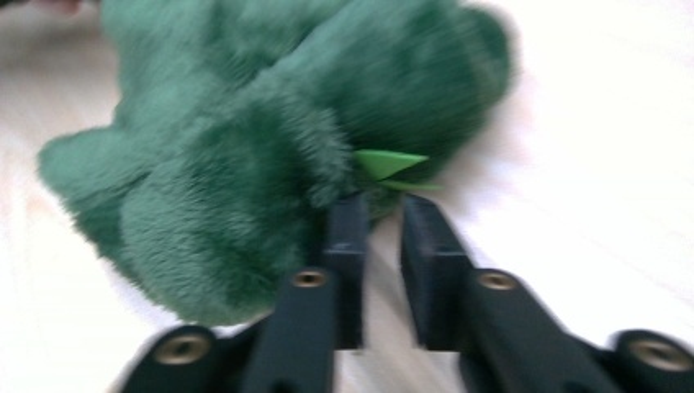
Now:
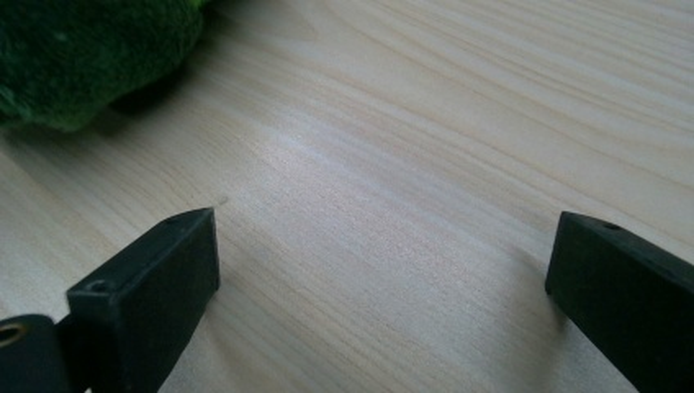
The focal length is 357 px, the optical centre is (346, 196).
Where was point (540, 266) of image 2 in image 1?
out of view
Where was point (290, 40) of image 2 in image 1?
[488, 154]
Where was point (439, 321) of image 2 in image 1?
out of view
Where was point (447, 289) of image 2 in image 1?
out of view
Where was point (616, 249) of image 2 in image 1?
on the gripper
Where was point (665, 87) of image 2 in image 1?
out of view
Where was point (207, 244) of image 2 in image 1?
on the gripper
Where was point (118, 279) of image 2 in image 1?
on the gripper
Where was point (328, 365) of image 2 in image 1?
out of view
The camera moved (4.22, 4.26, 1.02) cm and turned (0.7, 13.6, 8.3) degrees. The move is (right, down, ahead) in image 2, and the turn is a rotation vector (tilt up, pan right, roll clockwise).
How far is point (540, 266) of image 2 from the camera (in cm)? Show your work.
Same point in image 1: out of view, so can't triangulate
Depth by eye ≈ 10.1 cm
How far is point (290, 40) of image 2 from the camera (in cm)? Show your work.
Same point in image 1: (488, 154)
Lens distortion: small
Without the rotation = (488, 154) rotated by (-0.7, -13.6, -8.3) degrees = (390, 148)
Disparity in y = 148 - 40 = 108 px
Pixels from centre = 148 - 196 = -48 px
Depth = (focal length × move down - pixels from centre × move ahead) / disparity = (357 × 4.26 - (-48) × 1.02) / 108 = (1520.82 - (-48.96)) / 108 = 1569.78 / 108 = 14.5 cm
